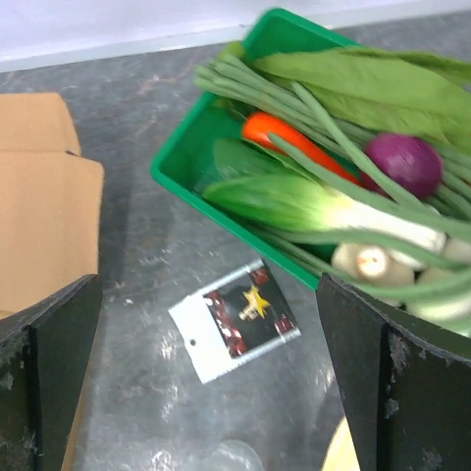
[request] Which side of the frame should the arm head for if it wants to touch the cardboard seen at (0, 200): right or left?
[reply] left
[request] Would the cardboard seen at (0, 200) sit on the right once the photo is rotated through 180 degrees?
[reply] yes
